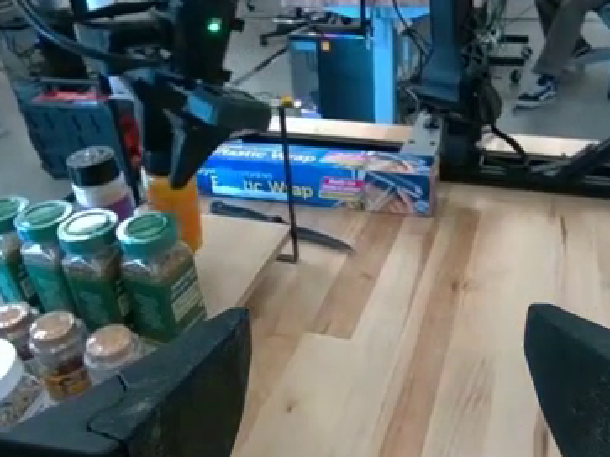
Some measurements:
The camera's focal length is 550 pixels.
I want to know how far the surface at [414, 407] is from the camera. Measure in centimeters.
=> 43
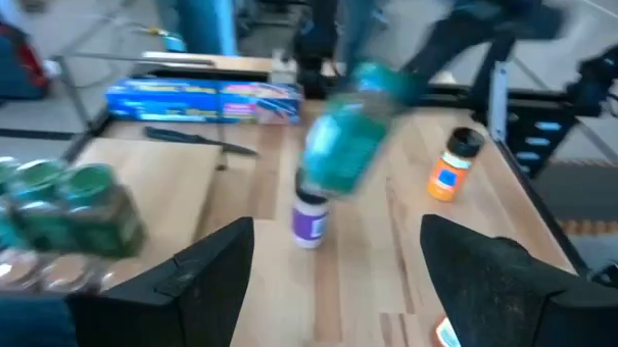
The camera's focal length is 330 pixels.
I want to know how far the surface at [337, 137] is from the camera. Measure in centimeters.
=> 24
